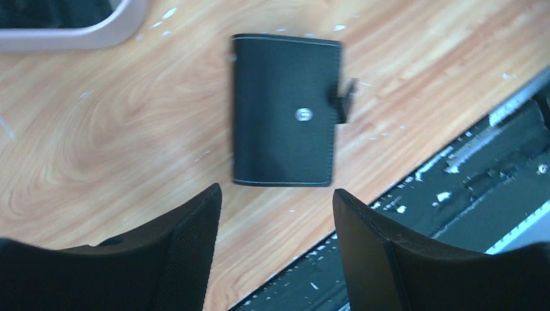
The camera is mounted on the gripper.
* **the card holder seen at (289, 106) fingertip range:** 2.9 inches
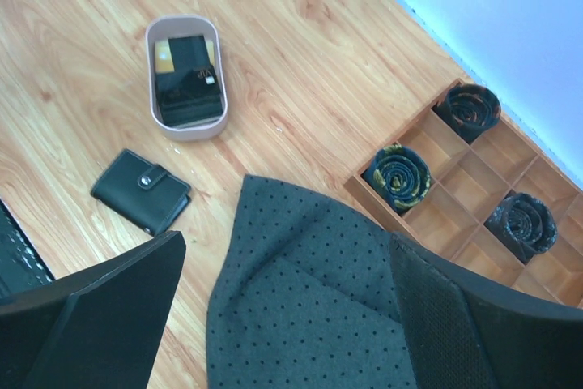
* **the card holder seen at (136, 188) fingertip range:** 14.2 inches
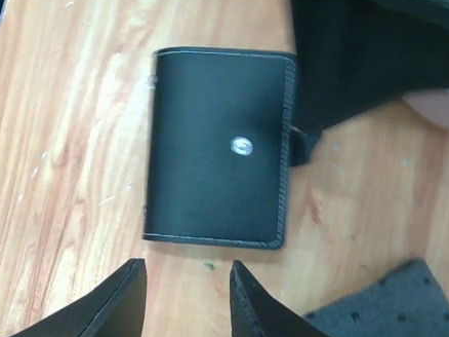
* **the card holder seen at (225, 89) fingertip range:** 4.8 inches
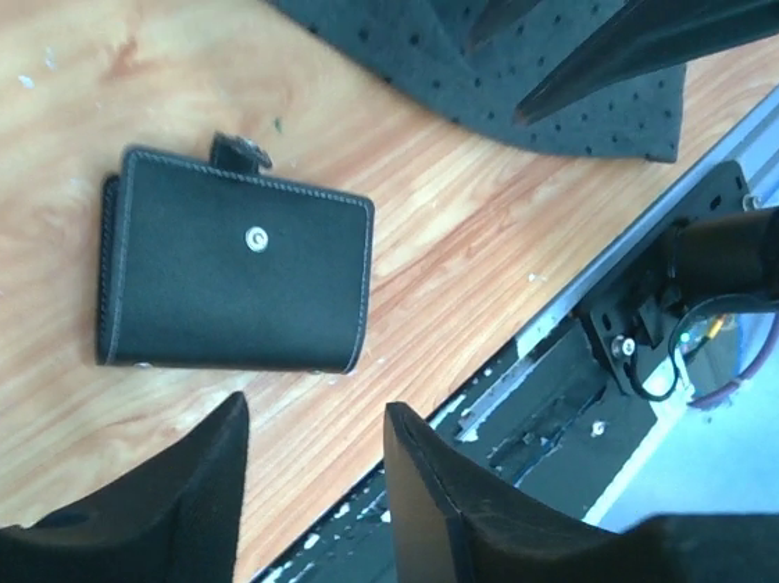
* **the card holder seen at (236, 246) fingertip range:** 3.9 inches
